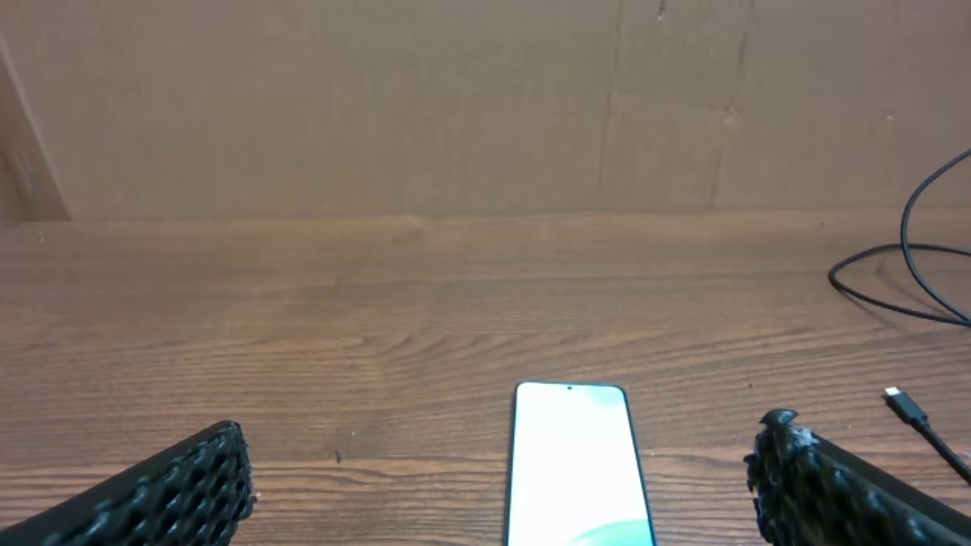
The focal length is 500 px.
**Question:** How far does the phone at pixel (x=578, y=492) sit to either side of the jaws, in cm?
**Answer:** 5.1 centimetres to the right

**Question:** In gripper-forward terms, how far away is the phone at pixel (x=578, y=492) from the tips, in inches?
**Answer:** Approx. 4.7 inches

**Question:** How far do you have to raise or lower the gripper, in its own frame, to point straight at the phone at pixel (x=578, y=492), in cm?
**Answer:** 15.3 centimetres down

